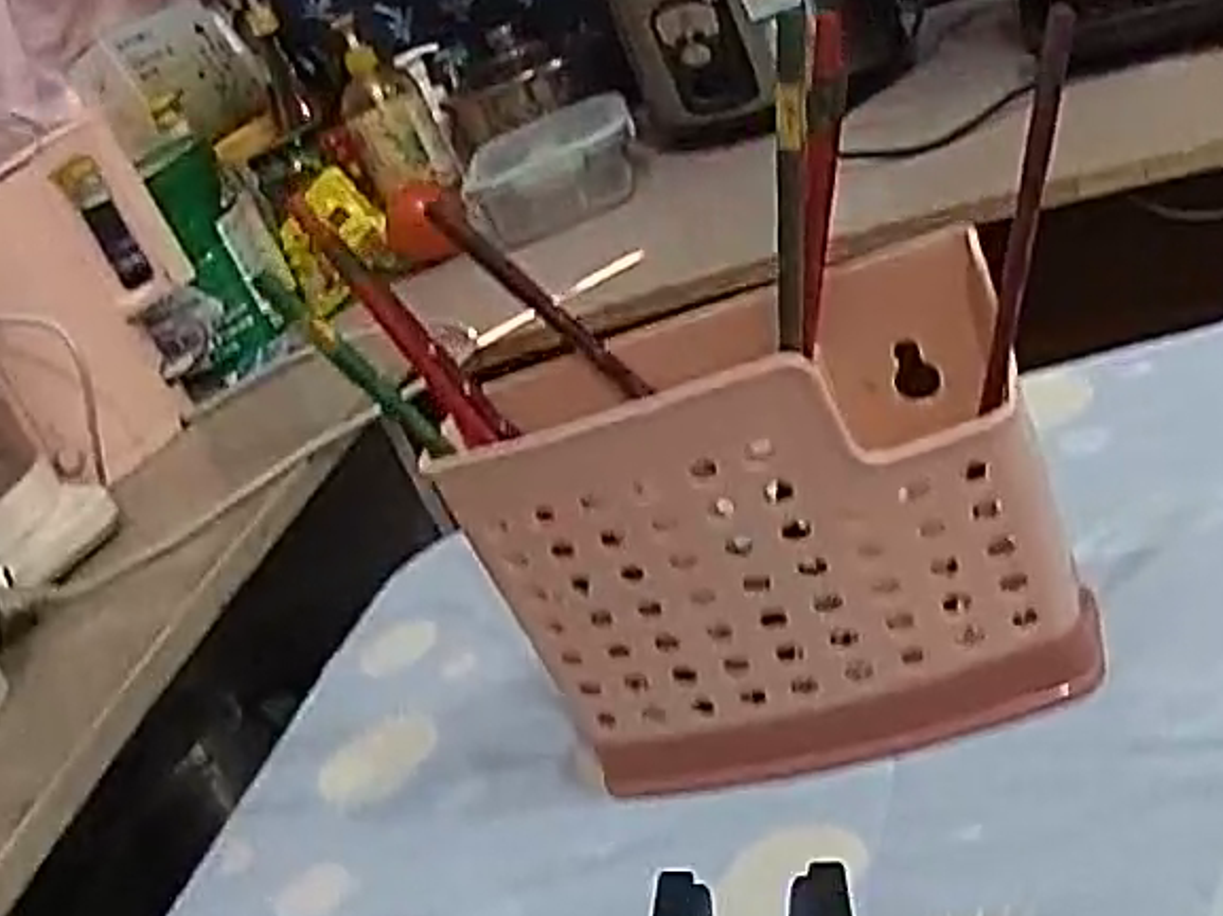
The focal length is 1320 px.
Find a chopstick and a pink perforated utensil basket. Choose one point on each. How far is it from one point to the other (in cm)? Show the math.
Chopstick: at (1058, 32), depth ≈ 36.2 cm
Pink perforated utensil basket: at (764, 569), depth ≈ 40.7 cm
Gap across the image ≈ 18.3 cm
Depth gap = 40.7 − 36.2 = 4.5 cm
Distance = √(gap across the image² + depth gap²) = √(18.3² + 4.5²) = 18.8 cm
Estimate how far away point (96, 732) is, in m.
0.55
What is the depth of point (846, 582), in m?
0.41
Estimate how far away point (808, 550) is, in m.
0.40
